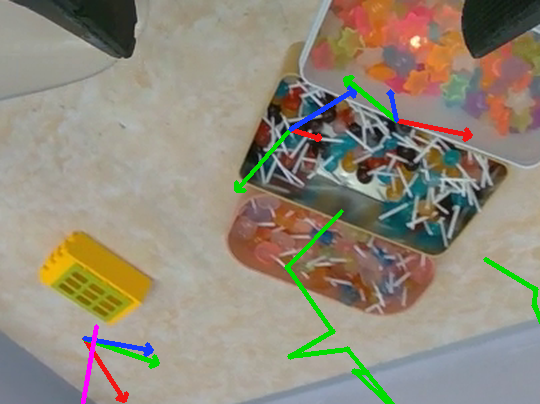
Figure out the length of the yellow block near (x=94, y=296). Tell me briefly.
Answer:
Looks like 10.2 cm.
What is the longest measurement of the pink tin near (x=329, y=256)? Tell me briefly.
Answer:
Best guess, 18.5 cm.
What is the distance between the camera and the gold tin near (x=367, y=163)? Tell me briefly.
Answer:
Maybe 49.4 cm.
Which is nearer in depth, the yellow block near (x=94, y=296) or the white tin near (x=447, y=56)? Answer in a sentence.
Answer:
The white tin is nearer the lens.
